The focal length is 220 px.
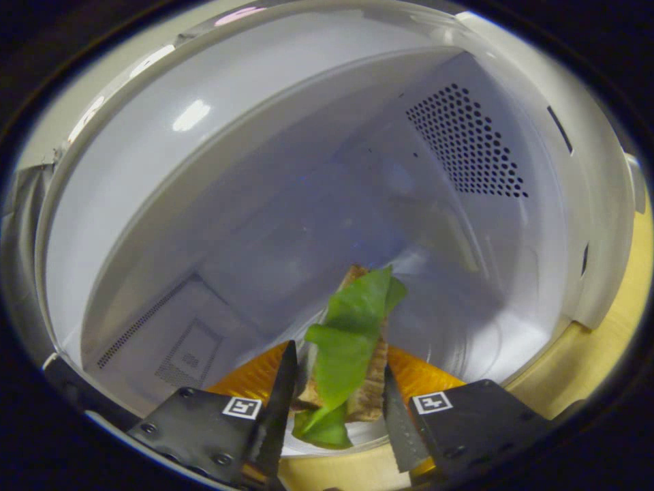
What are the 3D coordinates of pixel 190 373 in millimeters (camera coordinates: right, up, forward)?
(-154, -160, 164)

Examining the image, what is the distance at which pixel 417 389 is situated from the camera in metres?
0.06

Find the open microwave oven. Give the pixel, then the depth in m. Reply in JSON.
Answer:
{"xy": [328, 204], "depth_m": 0.316}

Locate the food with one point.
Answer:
(347,355)

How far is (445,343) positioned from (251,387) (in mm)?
161

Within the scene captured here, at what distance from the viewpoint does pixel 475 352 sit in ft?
0.39

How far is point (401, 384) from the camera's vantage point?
6.9 cm

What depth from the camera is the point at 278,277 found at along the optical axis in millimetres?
320

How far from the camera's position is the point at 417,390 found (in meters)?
0.06

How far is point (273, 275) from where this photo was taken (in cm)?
31.8

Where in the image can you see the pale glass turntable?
(491, 340)

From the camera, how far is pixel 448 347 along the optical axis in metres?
0.14

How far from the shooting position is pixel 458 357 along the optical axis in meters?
0.13

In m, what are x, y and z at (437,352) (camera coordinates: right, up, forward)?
(0.095, -0.105, 0.148)

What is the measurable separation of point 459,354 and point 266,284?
0.902 ft
